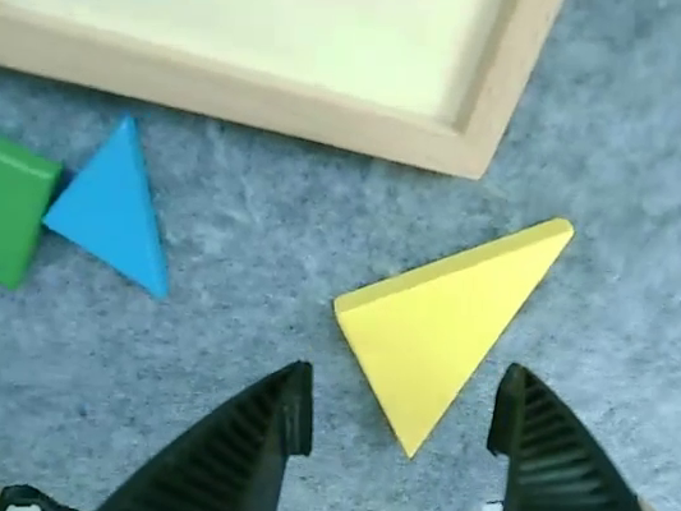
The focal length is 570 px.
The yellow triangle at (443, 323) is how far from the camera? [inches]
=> 6.4
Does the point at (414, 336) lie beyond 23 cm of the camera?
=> No.
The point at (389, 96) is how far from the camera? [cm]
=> 13.5
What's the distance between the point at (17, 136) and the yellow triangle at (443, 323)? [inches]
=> 4.6
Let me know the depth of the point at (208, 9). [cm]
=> 12.2
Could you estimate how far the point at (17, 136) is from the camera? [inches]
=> 5.4
